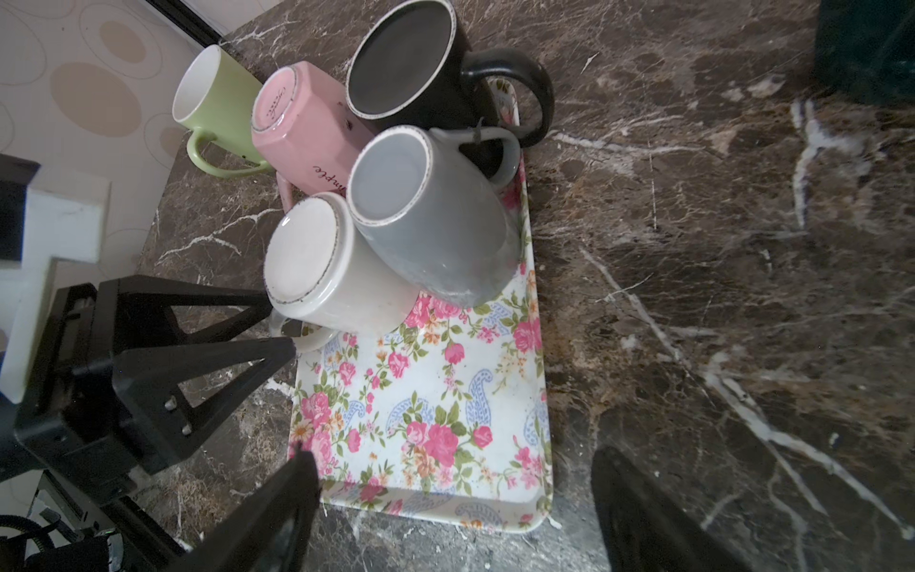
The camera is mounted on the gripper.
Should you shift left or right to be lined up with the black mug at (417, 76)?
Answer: Left
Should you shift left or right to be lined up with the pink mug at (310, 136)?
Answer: Left
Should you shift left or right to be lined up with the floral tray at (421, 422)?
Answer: Left
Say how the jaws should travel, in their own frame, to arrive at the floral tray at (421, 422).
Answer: Left by 2.4 cm; down by 9.8 cm; forward by 10.1 cm
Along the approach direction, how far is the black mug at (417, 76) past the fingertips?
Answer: 14.4 cm
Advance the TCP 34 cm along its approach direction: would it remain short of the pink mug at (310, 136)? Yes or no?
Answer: No
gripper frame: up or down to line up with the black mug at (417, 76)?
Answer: Up
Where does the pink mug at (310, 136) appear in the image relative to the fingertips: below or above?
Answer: Above
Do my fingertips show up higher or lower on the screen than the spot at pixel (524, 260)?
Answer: Lower
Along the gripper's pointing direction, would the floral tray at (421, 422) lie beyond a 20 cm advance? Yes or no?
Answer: No
